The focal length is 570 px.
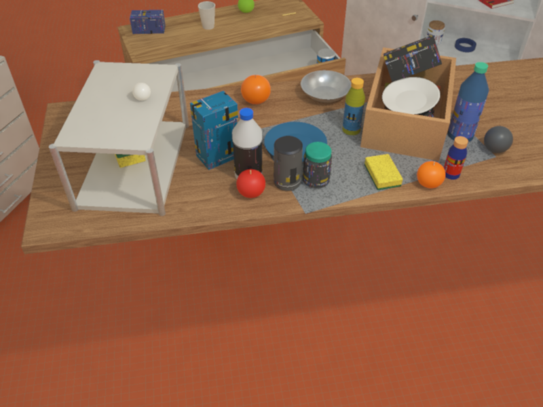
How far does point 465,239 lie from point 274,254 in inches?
32.72

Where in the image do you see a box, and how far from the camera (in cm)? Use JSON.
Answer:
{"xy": [214, 128], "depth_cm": 133.4}

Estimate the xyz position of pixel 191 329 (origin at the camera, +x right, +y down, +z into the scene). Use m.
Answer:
(-0.304, 0.476, 2.150)

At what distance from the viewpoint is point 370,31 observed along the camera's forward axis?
2.794 m

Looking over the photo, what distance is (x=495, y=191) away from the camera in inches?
53.93

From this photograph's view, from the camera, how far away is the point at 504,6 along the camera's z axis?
260.9 centimetres

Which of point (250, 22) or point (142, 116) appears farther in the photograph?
point (250, 22)

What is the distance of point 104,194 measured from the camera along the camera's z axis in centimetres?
133.3

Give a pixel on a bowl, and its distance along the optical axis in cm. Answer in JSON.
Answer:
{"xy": [326, 85], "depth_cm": 166.0}

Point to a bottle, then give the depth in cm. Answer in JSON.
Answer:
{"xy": [353, 108], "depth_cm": 144.3}

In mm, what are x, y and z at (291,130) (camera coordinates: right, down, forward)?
(53, -193, 1508)

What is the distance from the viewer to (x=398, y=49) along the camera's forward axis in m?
1.475

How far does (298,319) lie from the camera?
218.1 cm

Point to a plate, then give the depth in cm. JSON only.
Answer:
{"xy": [410, 95], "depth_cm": 147.3}

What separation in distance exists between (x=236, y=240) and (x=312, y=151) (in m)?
1.207

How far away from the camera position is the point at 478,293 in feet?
7.434

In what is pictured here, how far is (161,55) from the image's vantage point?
2248 mm

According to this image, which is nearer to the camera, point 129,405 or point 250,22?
point 129,405

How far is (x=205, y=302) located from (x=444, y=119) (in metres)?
1.253

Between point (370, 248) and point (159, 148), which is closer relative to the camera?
point (159, 148)

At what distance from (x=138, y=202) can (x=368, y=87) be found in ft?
2.507
